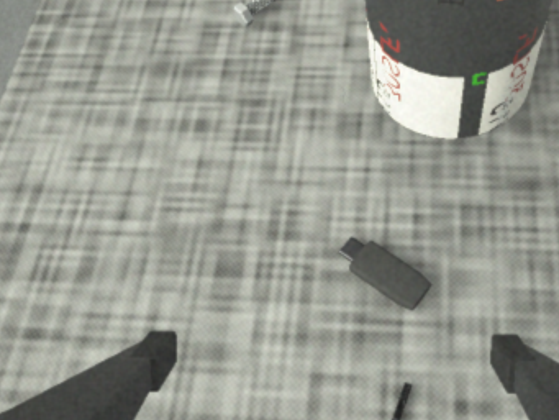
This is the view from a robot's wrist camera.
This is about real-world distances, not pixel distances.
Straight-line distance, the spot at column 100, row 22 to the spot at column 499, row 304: 0.22 metres.
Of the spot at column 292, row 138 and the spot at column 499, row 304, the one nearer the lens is the spot at column 499, row 304.
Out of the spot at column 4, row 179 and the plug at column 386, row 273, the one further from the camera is the spot at column 4, row 179.
